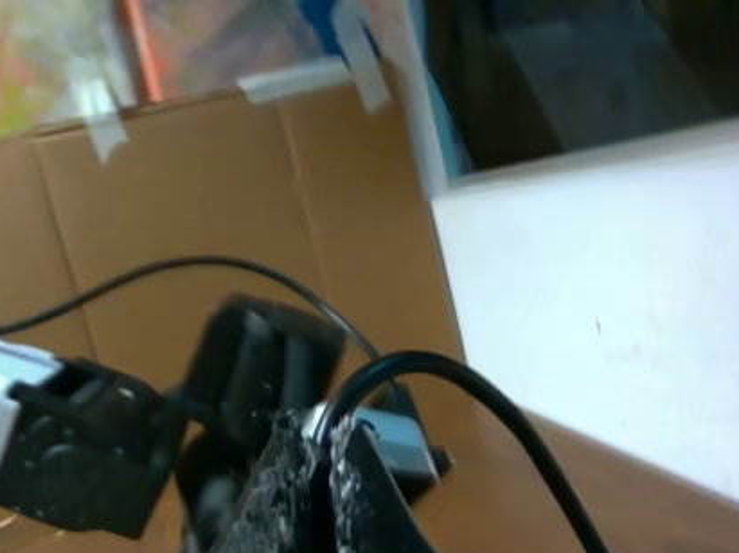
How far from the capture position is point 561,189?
2.450ft

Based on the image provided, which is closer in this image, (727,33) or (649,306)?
(649,306)

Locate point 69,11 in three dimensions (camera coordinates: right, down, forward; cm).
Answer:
(-45.7, -40.4, 83.0)

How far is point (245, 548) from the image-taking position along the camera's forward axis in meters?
0.063

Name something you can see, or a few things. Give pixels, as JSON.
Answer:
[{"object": "black cord", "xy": [511, 413]}]

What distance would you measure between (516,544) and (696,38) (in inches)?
42.80

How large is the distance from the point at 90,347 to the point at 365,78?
2.079ft

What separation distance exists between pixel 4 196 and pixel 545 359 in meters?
0.824

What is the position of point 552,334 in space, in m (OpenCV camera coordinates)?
(0.251, 0.080, 0.843)

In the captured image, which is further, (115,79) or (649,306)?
(115,79)

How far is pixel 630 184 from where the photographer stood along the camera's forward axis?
0.650m

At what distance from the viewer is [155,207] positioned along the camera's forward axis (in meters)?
0.879

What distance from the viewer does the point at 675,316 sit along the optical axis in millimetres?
643

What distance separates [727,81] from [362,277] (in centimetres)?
87.6

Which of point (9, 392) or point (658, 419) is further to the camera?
point (658, 419)

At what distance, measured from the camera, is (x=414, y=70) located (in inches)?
40.88

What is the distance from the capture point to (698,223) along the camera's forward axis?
590mm

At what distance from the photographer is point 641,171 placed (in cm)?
63.5
